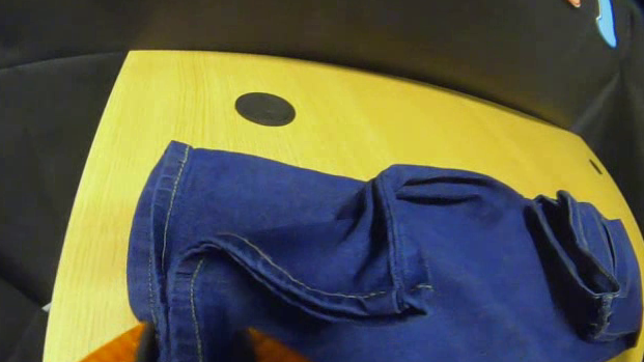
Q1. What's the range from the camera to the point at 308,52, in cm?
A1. It's about 37.9 cm away.

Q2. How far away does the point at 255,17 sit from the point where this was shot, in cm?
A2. 31.9 cm, roughly.

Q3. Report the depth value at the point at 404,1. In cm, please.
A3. Around 33.6 cm.

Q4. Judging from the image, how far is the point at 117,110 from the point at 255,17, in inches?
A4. It comes to 7.6 in.

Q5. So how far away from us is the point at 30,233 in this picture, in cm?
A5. I'd estimate 36.9 cm.

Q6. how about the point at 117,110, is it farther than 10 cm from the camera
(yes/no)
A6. yes

